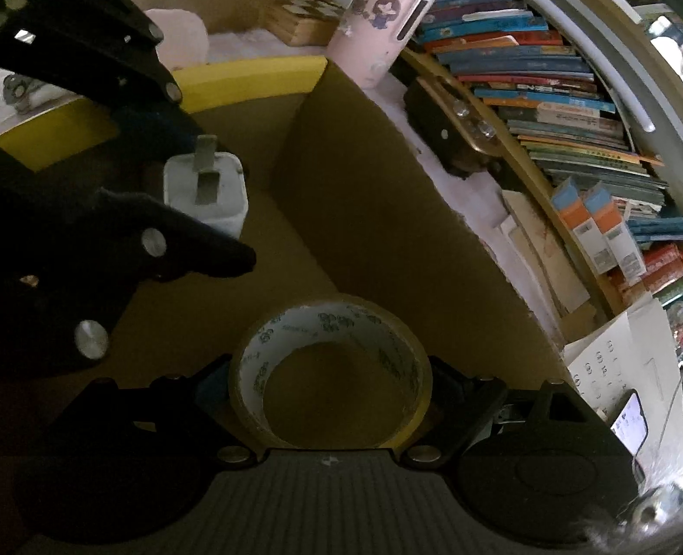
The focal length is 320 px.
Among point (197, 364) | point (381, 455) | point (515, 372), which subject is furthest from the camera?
point (197, 364)

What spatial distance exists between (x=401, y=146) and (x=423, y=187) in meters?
0.021

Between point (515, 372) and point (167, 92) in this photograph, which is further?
point (515, 372)

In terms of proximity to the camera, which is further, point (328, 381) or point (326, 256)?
point (326, 256)

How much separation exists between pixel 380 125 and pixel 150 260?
11.5 centimetres

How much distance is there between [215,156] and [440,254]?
102 mm

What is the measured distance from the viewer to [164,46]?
17.7cm

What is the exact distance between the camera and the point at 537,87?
0.357 meters

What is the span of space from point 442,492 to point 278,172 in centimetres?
19.8

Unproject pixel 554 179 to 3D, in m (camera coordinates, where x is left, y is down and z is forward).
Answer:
(-0.333, -0.153, 0.411)

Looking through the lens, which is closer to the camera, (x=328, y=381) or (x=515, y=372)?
(x=515, y=372)

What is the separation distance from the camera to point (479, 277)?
132 mm

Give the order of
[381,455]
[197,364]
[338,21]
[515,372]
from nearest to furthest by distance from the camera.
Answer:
[381,455] < [515,372] < [197,364] < [338,21]

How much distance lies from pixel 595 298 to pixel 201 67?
0.536 m

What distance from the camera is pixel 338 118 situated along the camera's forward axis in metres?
0.150

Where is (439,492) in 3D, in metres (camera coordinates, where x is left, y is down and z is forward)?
(-0.018, 0.037, 0.046)

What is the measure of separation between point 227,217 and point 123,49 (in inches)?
2.52

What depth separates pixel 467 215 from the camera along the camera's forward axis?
33.2cm

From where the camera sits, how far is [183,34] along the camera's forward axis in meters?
0.184

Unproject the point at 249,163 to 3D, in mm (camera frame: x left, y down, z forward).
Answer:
(54, -68, 180)

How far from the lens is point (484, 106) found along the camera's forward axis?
0.432 meters

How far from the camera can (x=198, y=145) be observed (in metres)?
0.081

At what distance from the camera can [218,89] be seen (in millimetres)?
112
